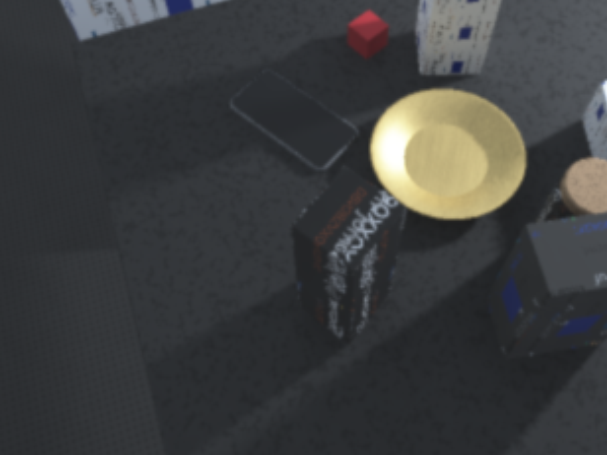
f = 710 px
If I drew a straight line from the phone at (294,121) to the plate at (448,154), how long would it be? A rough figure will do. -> The segment joining the phone at (294,121) and the plate at (448,154) has a length of 0.18 m.
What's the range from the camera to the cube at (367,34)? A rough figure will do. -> The distance between the lens and the cube at (367,34) is 0.86 m.
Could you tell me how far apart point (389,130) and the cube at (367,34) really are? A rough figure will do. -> The distance of point (389,130) from the cube at (367,34) is about 0.13 m.
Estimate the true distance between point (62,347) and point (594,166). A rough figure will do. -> Point (62,347) and point (594,166) are 1.41 m apart.
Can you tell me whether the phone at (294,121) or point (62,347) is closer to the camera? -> Of the phone at (294,121) and point (62,347), the camera is closer to the phone at (294,121).
